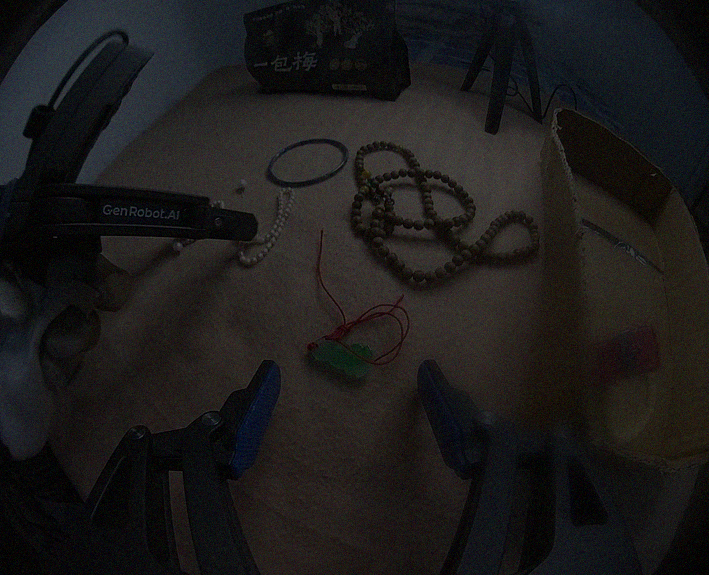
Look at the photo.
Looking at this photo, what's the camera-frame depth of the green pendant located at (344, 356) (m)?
0.134 metres
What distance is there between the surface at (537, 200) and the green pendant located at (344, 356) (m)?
0.192 metres
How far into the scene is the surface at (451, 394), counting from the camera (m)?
0.088 metres
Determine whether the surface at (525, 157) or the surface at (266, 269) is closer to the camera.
the surface at (266, 269)
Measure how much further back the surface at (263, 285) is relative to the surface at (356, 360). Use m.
0.029 metres
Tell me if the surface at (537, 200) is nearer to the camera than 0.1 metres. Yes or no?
no
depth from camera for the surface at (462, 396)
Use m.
0.087 metres
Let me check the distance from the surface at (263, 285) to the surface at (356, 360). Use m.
0.074 metres
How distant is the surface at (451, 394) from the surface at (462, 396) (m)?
0.004 metres
